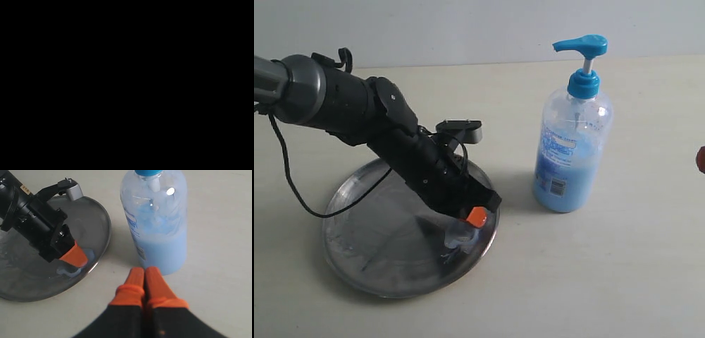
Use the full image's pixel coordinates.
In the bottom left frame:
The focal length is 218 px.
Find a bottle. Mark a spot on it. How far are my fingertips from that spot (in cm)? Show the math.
Where the fingertips would meet: at (144, 285), depth ≈ 12.0 cm
Bottle: at (155, 223), depth ≈ 27.3 cm
Ahead = object depth - fingertip depth = 27.3 - 12.0 = 15.3 cm
Right of the fingertips ≈ 1.6 cm
Down from the fingertips ≈ -3.3 cm
Straight-line distance = √(ahead² + right² + down²) = √(15.3² + 1.6² + (-3.3)²) = 15.7 cm
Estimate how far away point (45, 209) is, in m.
0.323
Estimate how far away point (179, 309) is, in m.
0.077
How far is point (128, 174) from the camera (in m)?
0.269
